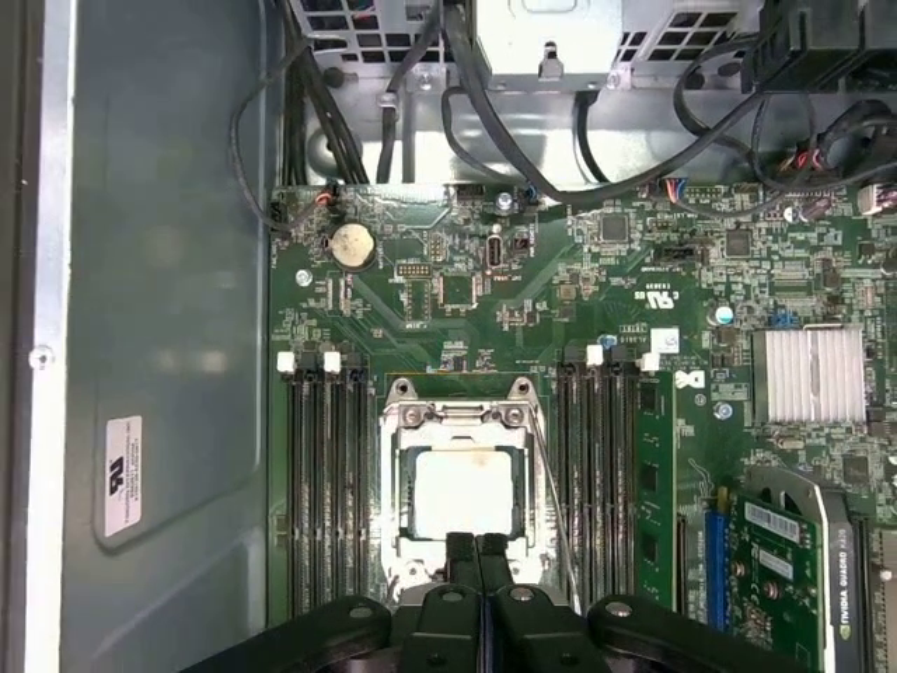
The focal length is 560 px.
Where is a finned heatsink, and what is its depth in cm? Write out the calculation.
Location: (808, 375)
Opposite edges: (756, 378), (862, 374)
Apparent size = sqrt((862 - 756)**2 + (378 - 374)**2) = 106 px
Physical size ~ 4.6 cm
Distance = focal length * physical size / apparent size = 560 * 4.6 / 106 = 24.3 cm
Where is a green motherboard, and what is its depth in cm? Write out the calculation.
Location: (631, 307)
Opposite edges: (581, 209), (581, 603)
Apparent size = 603 - 209 = 394 px
Physical size ~ 18.1 cm
Distance = focal length * physical size / apparent size = 560 * 18.1 / 394 = 25.7 cm
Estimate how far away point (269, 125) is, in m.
0.265
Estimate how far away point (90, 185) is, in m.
0.132
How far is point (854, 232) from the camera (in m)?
0.259
